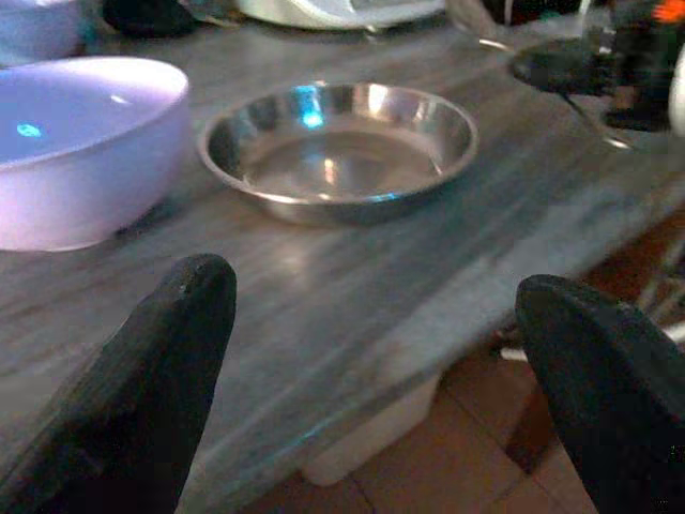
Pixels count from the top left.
Question: How far does point (21,177) sit from point (336,77), in cm? Roughly is fine.
Answer: 32 centimeters

Question: Of point (506,441) and point (448,320), is the latter farther from the camera?
Answer: no

Question: Point (506,441) from point (448,320), distance, in cm? Roughly is fine.
Answer: 81 centimeters

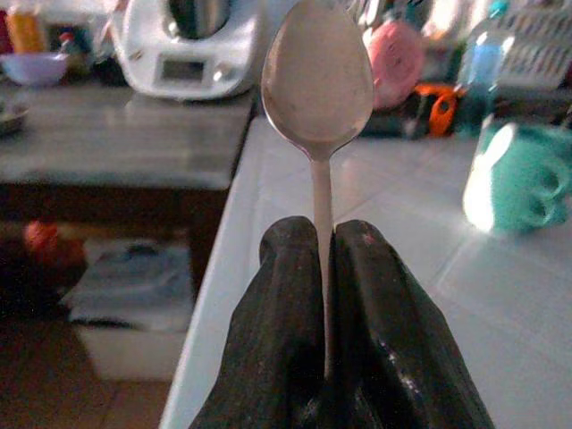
Question: How far does point (108,355) sit from point (533,391), in cm? Roughly is fine.
Answer: 101 centimeters

Question: Of point (142,293) and point (445,247), is the latter farther from the camera?
Answer: no

Question: Point (142,293) from point (444,103), distance, in cm? Roughly is fine.
Answer: 81 centimeters

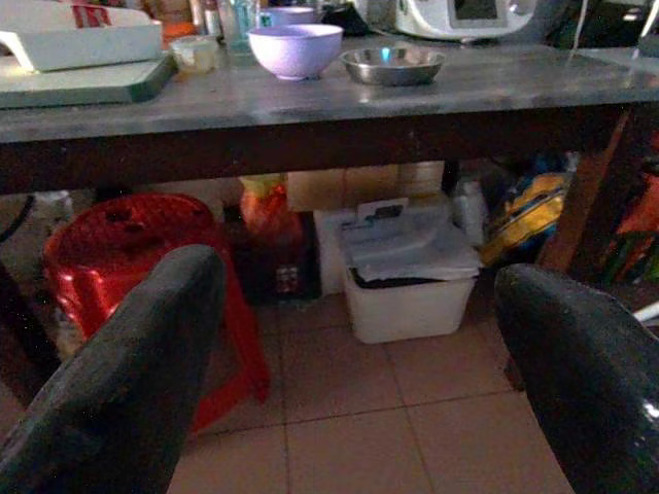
Question: How far does point (577,446) sit from point (563,217), in cm? Roughly is fine.
Answer: 82 centimeters

Question: Of point (461,215) and point (577,446), is the latter farther from the camera?
Answer: no

Question: Point (636,129) from point (461,215), distance, in cm? Roughly is fine.
Answer: 56 centimeters

